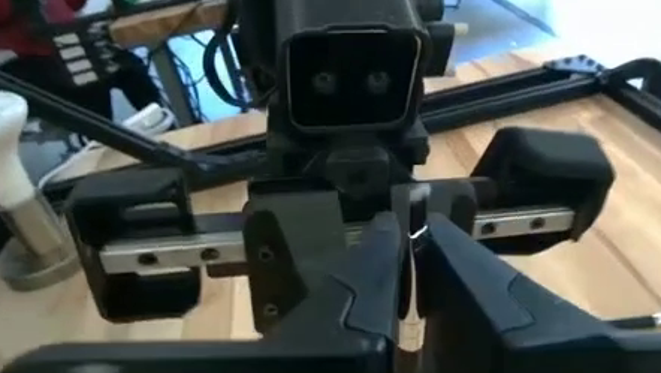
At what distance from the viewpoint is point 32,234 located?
0.505 meters

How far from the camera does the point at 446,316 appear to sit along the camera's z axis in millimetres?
83

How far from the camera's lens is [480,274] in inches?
2.94

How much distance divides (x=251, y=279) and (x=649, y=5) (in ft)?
11.554

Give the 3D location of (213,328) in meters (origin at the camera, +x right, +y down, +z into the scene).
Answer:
(-0.093, 0.113, 0.408)

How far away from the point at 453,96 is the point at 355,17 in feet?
1.588

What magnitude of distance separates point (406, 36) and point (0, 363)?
44.9 cm

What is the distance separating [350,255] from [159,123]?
68.8 centimetres

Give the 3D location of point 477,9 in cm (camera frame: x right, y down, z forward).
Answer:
(105.9, -126.7, 334.9)

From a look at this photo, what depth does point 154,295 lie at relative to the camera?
0.615 ft

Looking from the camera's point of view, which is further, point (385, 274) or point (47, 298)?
point (47, 298)

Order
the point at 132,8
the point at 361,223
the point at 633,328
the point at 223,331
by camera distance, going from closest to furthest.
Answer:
the point at 361,223 < the point at 633,328 < the point at 223,331 < the point at 132,8

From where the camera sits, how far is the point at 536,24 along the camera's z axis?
9.511ft

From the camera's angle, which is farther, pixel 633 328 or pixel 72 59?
pixel 72 59

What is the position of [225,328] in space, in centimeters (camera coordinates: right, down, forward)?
(-8.3, 11.3, 40.5)

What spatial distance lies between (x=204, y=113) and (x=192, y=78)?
0.122m

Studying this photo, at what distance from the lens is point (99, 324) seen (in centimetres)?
44.2

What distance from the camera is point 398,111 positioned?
0.176 metres

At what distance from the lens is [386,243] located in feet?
0.289

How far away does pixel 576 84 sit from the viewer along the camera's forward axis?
22.08 inches

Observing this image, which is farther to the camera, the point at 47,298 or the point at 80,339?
the point at 47,298

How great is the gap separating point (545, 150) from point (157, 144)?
48.3 cm

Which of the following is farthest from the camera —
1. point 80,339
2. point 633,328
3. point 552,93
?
point 552,93
